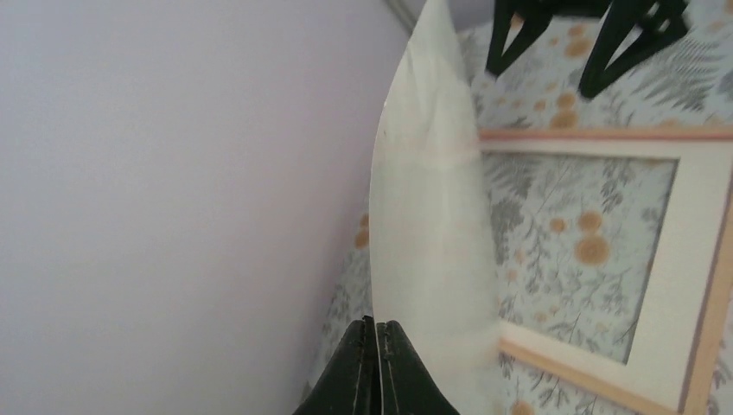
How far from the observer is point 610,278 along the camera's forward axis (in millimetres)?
447

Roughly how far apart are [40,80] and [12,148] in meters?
0.08

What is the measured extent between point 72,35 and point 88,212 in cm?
20.9

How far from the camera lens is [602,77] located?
0.27 metres

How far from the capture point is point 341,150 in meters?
0.76

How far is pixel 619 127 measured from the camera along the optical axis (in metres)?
0.52

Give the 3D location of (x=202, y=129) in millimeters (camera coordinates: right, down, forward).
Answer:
(-244, -114, 550)

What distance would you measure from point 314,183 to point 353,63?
28.4 centimetres

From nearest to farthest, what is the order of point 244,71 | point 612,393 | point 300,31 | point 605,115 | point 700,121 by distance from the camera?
point 612,393 → point 700,121 → point 605,115 → point 244,71 → point 300,31

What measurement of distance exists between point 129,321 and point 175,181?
7.52 inches

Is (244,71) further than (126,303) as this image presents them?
Yes

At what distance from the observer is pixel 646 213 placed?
45.2 centimetres

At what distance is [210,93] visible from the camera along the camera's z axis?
0.56 metres

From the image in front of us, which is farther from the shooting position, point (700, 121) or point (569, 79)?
point (569, 79)

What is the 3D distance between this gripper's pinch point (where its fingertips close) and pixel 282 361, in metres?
0.62

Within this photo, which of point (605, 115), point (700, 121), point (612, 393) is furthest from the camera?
point (605, 115)

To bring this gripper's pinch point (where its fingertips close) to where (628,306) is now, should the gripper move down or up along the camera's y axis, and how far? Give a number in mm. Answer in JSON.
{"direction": "down", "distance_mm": 80}

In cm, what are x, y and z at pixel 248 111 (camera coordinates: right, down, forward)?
(-19.4, -15.4, 60.7)

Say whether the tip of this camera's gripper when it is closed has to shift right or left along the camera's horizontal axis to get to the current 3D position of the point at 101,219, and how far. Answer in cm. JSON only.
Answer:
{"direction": "left", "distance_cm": 32.9}

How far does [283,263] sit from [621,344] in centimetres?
49.7

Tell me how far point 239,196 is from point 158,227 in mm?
129

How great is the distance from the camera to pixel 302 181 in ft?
2.26

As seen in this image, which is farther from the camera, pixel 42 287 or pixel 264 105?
pixel 264 105

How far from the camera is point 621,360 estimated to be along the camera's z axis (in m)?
0.41

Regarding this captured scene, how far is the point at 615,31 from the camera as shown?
25.1 centimetres

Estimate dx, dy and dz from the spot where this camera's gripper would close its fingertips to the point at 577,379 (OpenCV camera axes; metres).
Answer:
(0.235, 0.160, 0.322)

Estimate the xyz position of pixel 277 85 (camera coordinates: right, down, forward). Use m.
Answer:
(-0.158, -0.211, 0.650)
